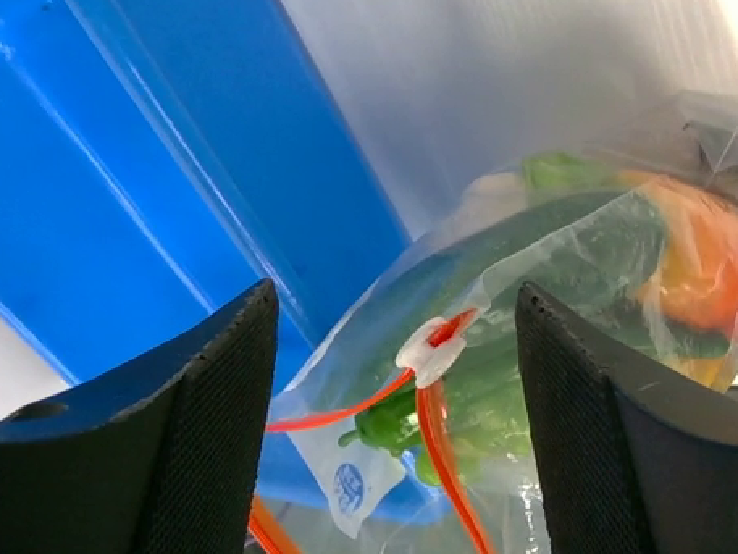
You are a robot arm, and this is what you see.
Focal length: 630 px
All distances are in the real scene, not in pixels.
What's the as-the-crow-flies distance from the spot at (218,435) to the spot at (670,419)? About 5.8 cm apart.
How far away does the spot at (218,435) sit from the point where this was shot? Its depth is about 8.7 cm.
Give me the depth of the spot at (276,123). The camera is 31.8 cm from the spot at (276,123).
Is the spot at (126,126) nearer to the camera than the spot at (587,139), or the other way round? The spot at (587,139) is in front.
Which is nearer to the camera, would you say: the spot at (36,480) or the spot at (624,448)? The spot at (36,480), by the look of it.
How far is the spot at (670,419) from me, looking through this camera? That's 6.9 cm.
